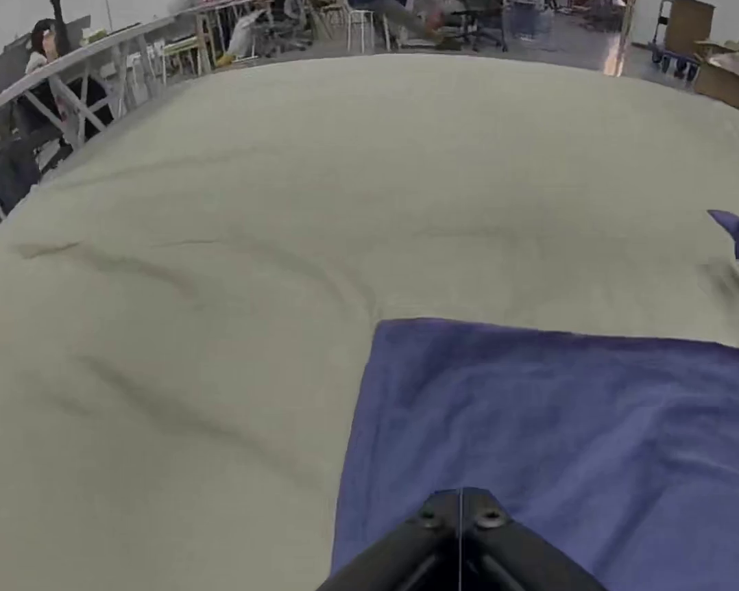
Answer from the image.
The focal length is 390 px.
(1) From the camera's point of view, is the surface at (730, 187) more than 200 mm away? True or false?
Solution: true
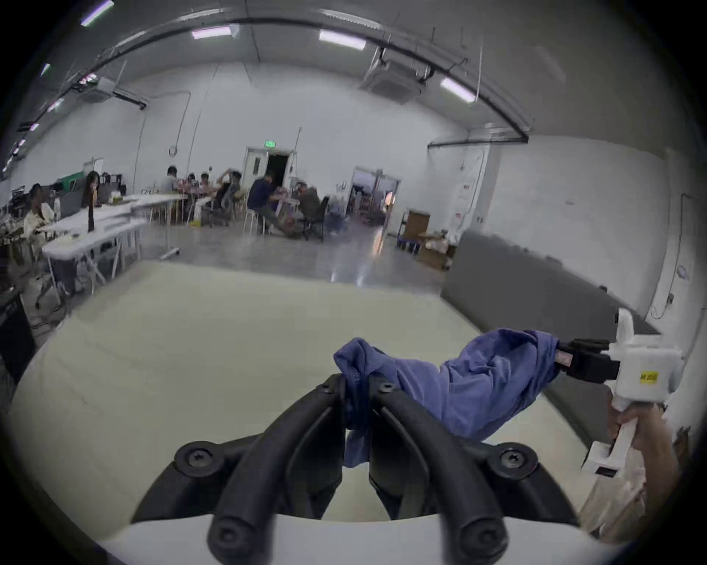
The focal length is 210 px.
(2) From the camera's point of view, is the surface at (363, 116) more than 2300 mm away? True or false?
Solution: true
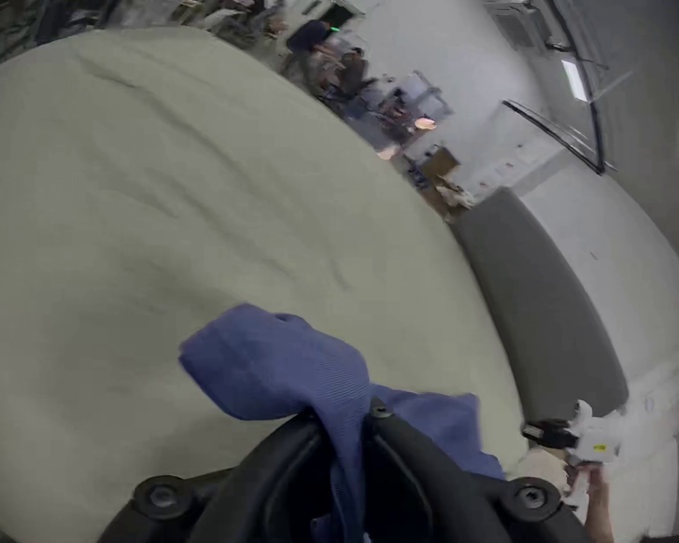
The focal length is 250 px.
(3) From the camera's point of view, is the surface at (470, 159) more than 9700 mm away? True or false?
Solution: false
